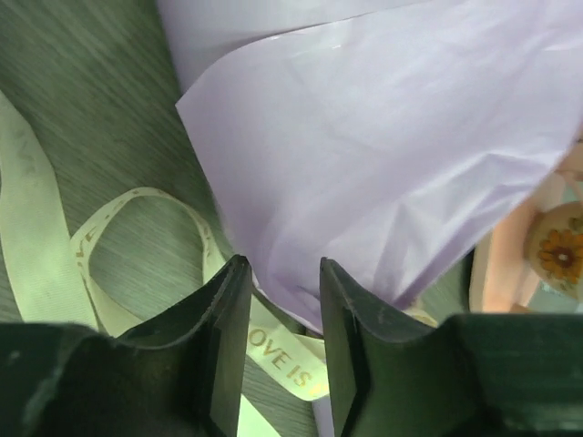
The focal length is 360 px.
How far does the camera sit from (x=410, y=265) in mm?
220

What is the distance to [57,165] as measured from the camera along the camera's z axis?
0.147m

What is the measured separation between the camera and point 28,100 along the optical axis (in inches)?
5.38

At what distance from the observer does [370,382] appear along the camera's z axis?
6.2cm

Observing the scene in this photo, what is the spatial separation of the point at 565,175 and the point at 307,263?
30.3cm

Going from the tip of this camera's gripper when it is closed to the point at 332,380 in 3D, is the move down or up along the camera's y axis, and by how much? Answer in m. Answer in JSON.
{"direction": "down", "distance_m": 0.032}

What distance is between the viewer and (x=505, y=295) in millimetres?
414

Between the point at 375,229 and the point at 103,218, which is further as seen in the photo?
the point at 375,229

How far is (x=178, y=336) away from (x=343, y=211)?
132 millimetres

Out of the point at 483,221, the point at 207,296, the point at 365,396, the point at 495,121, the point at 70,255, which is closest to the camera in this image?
the point at 365,396

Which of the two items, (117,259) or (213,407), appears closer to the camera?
(213,407)

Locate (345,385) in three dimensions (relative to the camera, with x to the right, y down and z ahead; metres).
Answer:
(0.013, 0.040, 0.087)

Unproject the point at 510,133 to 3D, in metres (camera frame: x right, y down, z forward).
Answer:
(0.116, -0.046, 0.188)

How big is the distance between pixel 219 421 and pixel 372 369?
44mm

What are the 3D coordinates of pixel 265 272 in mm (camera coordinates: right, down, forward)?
(-13, 26, 179)

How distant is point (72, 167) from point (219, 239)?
8.1 centimetres

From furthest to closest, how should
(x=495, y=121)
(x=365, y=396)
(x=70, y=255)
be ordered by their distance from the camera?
(x=495, y=121) → (x=70, y=255) → (x=365, y=396)

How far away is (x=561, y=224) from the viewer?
1.203 feet

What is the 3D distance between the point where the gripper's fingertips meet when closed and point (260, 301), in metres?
0.067

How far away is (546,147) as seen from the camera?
19.8 centimetres

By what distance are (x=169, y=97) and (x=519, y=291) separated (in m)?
0.459

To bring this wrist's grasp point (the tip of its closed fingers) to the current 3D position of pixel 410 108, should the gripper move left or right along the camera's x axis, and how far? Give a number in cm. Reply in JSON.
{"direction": "right", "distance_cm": 5.6}

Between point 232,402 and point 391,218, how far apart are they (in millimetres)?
137

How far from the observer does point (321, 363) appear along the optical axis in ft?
0.649

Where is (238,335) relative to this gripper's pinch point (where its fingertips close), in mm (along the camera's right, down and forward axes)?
(-14, 18, -36)

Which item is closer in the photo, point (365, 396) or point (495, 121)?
point (365, 396)

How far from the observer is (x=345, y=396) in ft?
0.284
